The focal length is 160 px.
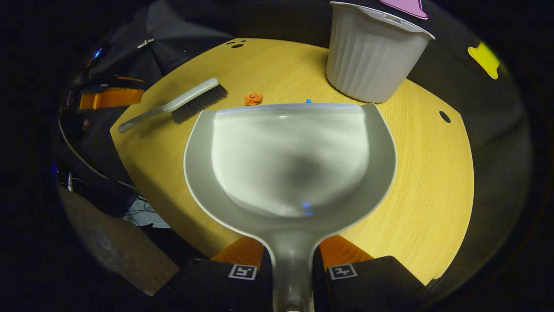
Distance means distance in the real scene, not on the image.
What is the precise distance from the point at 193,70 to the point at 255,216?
616mm

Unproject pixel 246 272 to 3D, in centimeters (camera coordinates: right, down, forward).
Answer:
(-1.9, 7.2, 6.4)

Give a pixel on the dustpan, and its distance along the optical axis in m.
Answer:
(290, 157), 0.169 m

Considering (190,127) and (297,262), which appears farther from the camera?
(190,127)

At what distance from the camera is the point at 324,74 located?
37.9cm

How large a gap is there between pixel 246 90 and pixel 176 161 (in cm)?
24.4

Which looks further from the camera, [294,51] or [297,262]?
[294,51]

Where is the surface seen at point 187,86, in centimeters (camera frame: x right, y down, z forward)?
(-29.2, -24.9, 40.3)

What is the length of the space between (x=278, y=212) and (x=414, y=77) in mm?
650

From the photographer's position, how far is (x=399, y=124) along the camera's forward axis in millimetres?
281

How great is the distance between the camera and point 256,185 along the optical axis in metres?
0.164

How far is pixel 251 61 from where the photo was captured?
44.3 cm

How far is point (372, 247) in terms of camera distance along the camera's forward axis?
176mm

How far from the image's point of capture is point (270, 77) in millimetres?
381

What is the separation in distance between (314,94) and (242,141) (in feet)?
0.810

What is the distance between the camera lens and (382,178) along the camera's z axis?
4.83 inches

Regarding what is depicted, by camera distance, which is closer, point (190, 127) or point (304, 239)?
point (304, 239)

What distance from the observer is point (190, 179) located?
0.437ft
